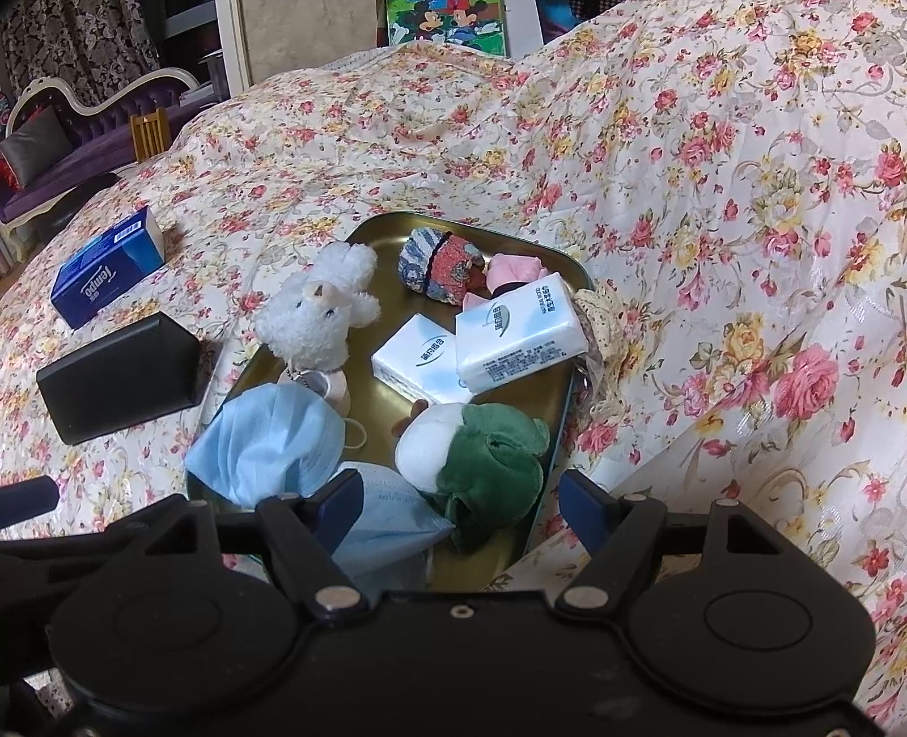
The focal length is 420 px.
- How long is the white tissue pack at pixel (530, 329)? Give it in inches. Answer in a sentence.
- I'd guess 2.8 in.
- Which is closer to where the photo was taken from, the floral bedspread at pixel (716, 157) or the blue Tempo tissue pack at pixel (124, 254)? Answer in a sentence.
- It's the floral bedspread.
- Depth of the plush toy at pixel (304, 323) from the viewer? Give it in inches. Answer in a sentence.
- That's 9.4 in.
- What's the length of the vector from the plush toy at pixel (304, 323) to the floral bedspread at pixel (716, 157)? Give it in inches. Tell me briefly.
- Approximately 11.9 in.
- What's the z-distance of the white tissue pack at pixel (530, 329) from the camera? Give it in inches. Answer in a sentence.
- It's about 9.0 in away.
